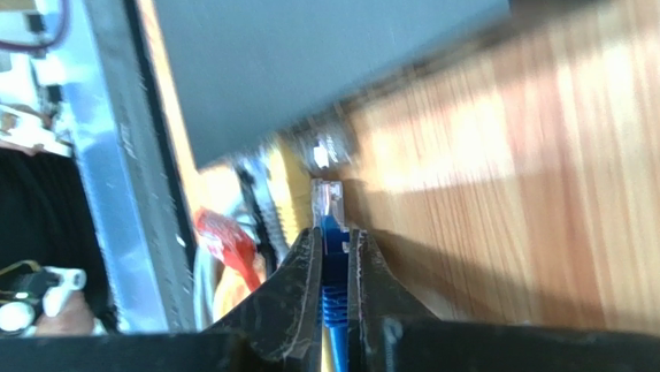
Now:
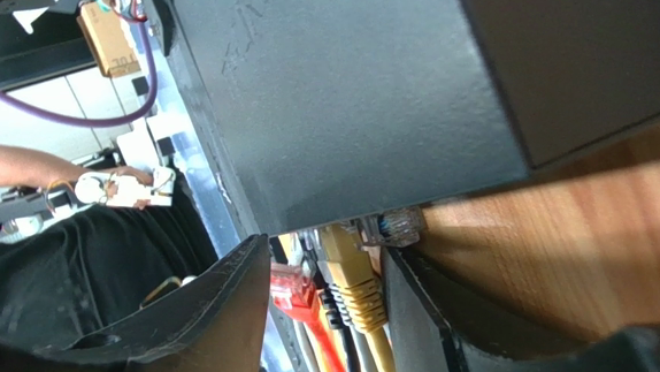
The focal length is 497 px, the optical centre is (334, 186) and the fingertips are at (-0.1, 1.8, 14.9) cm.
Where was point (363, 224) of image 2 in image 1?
[305, 149]
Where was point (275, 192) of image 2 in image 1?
[227, 110]
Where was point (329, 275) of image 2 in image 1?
[268, 198]
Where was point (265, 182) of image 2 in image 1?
[215, 100]
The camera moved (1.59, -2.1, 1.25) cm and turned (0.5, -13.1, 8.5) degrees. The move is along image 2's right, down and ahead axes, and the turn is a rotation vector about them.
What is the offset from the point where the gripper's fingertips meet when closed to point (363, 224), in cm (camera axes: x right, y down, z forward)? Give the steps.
In image 1: (305, 149)
Lens distortion: small
Without the rotation = (305, 149) rotated by (-0.5, 13.1, -8.5) degrees = (414, 149)
Disparity in y = 149 − 224 = -75 px
Pixels from centre = 149 − 186 = -37 px
Depth = (focal length × move down − pixels from centre × move ahead) ÷ disparity = (497 × (-2.1) − (-37) × 1.25) ÷ (-75) = (-1043.7 − (-46.25)) ÷ (-75) = -997.45 ÷ (-75) = 13.3 cm
Right of the camera = (x − centre x) × depth ÷ focal length = (363 − 334) × 13.3 ÷ 497 = 0.8 cm
Down from the camera = (y − centre y) × depth ÷ focal length = (224 − 186) × 13.3 ÷ 497 = 1.0 cm
Offset = (right, down, depth) − fingertips = (0.8, 1.0, 13.3) − (-0.1, 1.8, 14.9) = (0.9, -0.8, -1.6) cm
Would closing now pinch that exact spot? maybe
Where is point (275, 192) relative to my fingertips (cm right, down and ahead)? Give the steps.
In image 1: (227, 110)
Lens distortion: small
Without the rotation = (227, 110) rotated by (-0.5, 13.1, -8.5) degrees = (332, 124)
Disparity in y = 124 − 192 = -68 px
Pixels from centre = 124 − 186 = -62 px
Depth = (focal length × move down − pixels from centre × move ahead) ÷ disparity = (497 × (-2.1) − (-62) × 1.25) ÷ (-68) = (-1043.7 − (-77.5)) ÷ (-68) = -966.2 ÷ (-68) = 14.2 cm
Right of the camera = (x − centre x) × depth ÷ focal length = (275 − 334) × 14.2 ÷ 497 = -1.7 cm
Down from the camera = (y − centre y) × depth ÷ focal length = (192 − 186) × 14.2 ÷ 497 = 0.2 cm
Offset = (right, down, depth) − fingertips = (-1.7, 0.2, 14.2) − (-0.1, 1.8, 14.9) = (-1.6, -1.6, -0.7) cm
Would closing now pinch that exact spot? maybe
